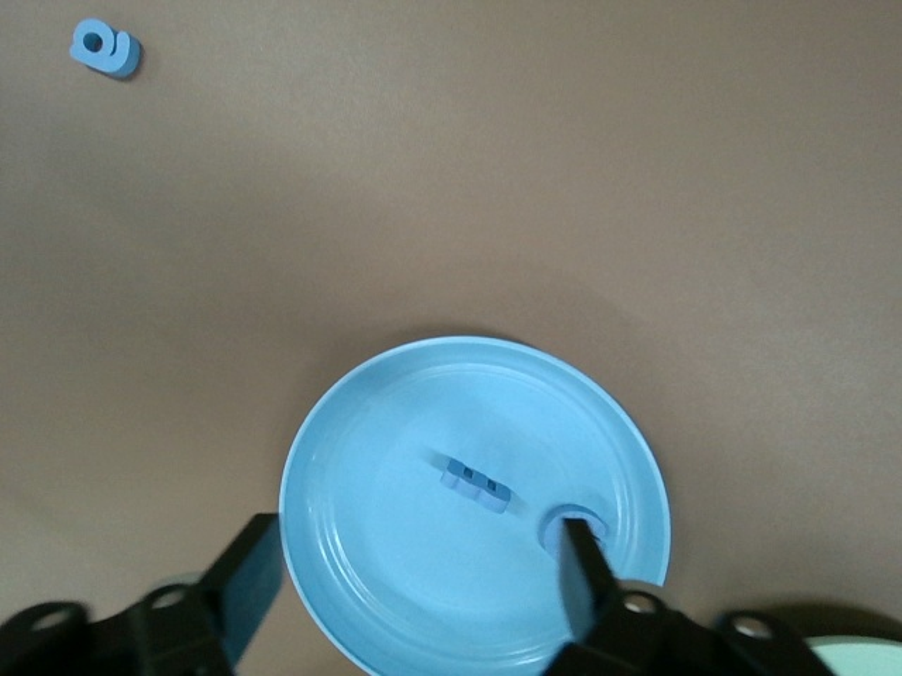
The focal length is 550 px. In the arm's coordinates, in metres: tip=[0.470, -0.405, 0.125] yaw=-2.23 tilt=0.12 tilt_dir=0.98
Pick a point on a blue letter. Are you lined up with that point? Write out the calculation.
Blue letter: pixel (474, 480)
Spot straight below the gripper: (465, 438)
Gap right in the picture ≈ 0.005 m
Gap up in the picture ≈ -0.021 m
Picture right, in the arm's axes = (cos(yaw), sin(yaw)) = (cos(-2.23), sin(-2.23)) = (-0.612, -0.790)
Picture up, in the arm's axes = (-sin(yaw), cos(yaw)) = (0.790, -0.612)
Move = gap right * picture right + gap up * picture up = 0.005 * (-0.612, -0.790) + (-0.021) * (0.790, -0.612) = (-0.020, 0.009) m
Goal = tip + move = (0.470, -0.405) + (-0.020, 0.009) = (0.450, -0.396) m
Distance to move = sqrt((-0.020)^2 + 0.009^2) = 0.022 m
Lined up (within 0.02 m)? 0.022 >= 0.02, so no
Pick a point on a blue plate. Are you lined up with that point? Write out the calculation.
Blue plate: pixel (329, 592)
Spot straight below the gripper: (465, 438)
Gap right in the picture ≈ -0.076 m
Gap up in the picture ≈ -0.085 m
Picture right, in the arm's axes = (cos(yaw), sin(yaw)) = (cos(-2.23), sin(-2.23)) = (-0.612, -0.790)
Picture up, in the arm's axes = (-sin(yaw), cos(yaw)) = (0.790, -0.612)
Move = gap right * picture right + gap up * picture up = -0.076 * (-0.612, -0.790) + (-0.085) * (0.790, -0.612) = (-0.021, 0.112) m
Goal = tip + move = (0.470, -0.405) + (-0.021, 0.112) = (0.449, -0.293) m
Distance to move = sqrt((-0.021)^2 + 0.112^2) = 0.114 m
Lined up (within 0.02 m)? 0.114 >= 0.02, so no
